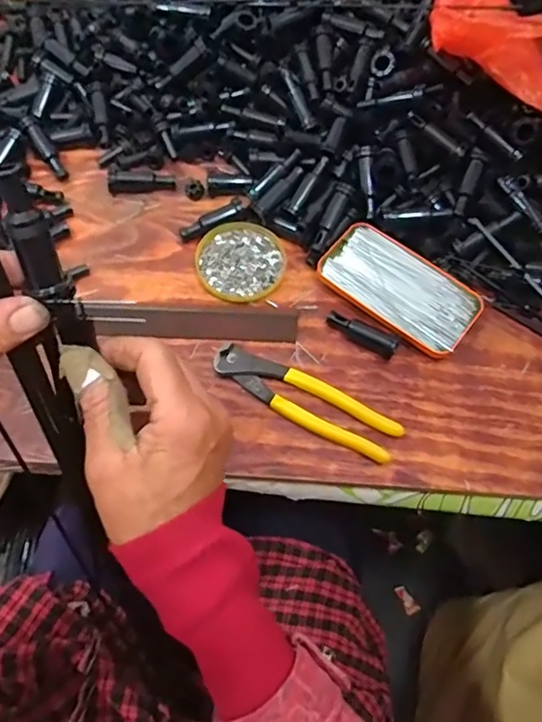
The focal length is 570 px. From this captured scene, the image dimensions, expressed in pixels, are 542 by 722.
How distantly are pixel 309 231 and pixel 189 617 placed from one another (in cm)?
36.3

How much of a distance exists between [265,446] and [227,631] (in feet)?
0.639

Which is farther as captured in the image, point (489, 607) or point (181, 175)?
point (489, 607)

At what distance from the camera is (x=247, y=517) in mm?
620

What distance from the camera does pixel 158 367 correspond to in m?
0.290

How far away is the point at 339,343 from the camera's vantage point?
1.704 feet

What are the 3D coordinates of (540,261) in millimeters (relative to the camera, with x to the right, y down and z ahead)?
(255, -94, 543)

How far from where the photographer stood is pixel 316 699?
300mm

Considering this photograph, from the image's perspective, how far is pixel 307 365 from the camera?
1.658 feet

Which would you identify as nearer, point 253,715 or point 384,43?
point 253,715

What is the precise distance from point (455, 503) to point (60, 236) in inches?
17.14

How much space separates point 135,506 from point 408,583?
1016 millimetres

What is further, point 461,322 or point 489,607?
point 489,607

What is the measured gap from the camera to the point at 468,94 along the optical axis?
0.580 m

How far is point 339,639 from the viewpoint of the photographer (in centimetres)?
52.3

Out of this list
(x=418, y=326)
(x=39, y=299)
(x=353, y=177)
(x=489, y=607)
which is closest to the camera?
(x=39, y=299)

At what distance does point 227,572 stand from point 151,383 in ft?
0.338

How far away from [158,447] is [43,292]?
0.314 feet

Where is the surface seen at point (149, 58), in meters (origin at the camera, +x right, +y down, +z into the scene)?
(-0.127, -0.316, 0.599)

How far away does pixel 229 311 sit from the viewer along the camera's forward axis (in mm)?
526

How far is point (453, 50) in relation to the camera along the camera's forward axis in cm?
53.6

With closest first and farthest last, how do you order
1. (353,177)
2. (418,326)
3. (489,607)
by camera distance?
(418,326) → (353,177) → (489,607)

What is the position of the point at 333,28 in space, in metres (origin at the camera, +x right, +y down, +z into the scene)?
(0.064, -0.341, 0.587)
